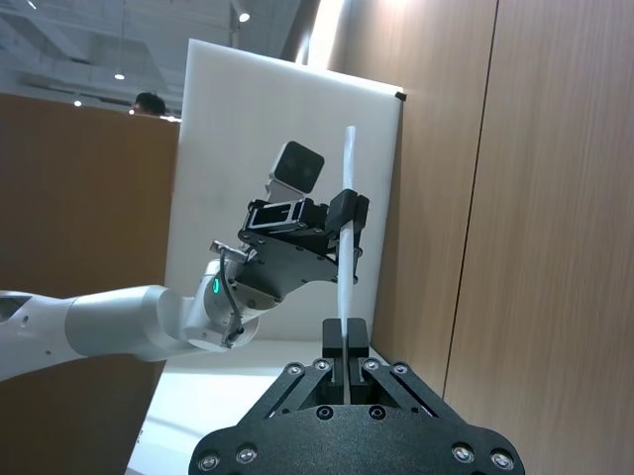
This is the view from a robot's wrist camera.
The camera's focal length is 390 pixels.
(1) What's the camera's distance to pixel (171,252)? Answer in m. Reply in plain English.
Solution: Maybe 0.844m.
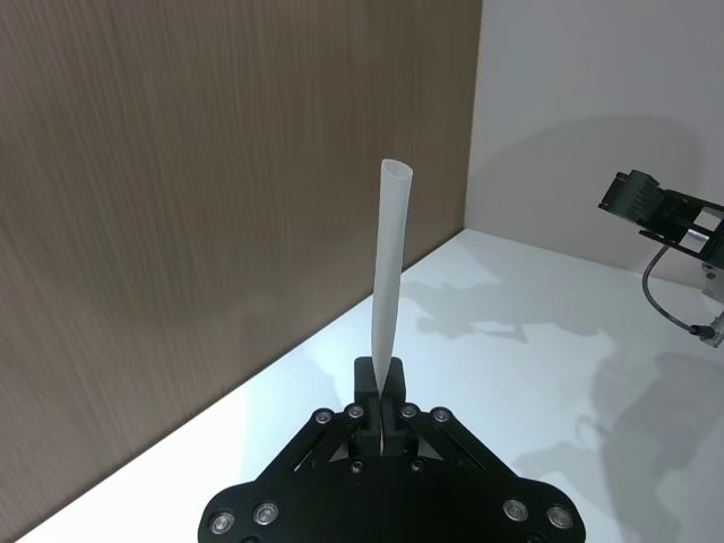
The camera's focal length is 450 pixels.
(2) What's the camera's distance to pixel (172,20)? Answer in m. Reply in plain English.
Solution: Maybe 0.334m.
